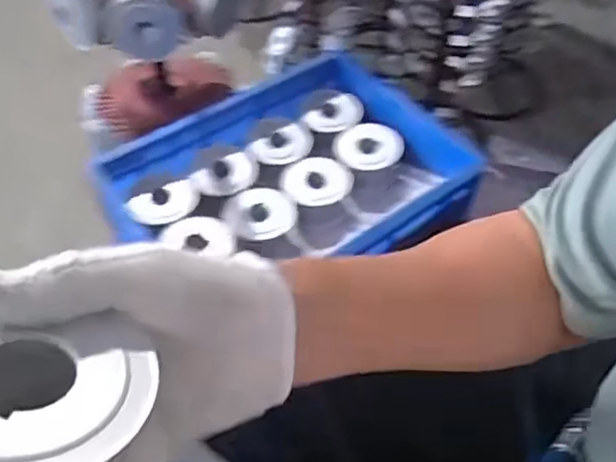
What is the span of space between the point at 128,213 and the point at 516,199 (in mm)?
722

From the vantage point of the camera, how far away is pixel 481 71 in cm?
110.7

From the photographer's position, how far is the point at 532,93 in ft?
4.456

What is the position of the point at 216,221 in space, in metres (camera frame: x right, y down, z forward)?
(-0.113, -0.011, 0.766)

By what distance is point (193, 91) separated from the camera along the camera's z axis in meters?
1.048

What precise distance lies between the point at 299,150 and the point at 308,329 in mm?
579

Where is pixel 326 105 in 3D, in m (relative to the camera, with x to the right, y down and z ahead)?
(0.027, -0.180, 0.889)

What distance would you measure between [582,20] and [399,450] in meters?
1.365

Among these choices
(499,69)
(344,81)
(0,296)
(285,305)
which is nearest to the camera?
(0,296)

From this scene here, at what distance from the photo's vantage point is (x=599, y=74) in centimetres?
136.5

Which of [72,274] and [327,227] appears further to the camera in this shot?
[327,227]

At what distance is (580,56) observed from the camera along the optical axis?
1.328 meters

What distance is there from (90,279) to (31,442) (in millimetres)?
60

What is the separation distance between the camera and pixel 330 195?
2.629 feet

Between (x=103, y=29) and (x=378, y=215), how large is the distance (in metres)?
0.449

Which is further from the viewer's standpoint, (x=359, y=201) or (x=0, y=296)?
(x=359, y=201)

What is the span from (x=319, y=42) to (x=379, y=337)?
3.103 ft

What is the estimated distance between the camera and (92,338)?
229mm

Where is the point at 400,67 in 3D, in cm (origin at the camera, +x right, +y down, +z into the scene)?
(16.5, -29.1, 111.2)

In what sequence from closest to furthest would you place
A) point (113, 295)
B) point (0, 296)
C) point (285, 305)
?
point (0, 296)
point (113, 295)
point (285, 305)

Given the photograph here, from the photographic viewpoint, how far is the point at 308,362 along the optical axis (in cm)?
30.2

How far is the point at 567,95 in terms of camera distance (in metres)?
1.389

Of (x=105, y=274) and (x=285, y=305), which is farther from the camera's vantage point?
(x=285, y=305)
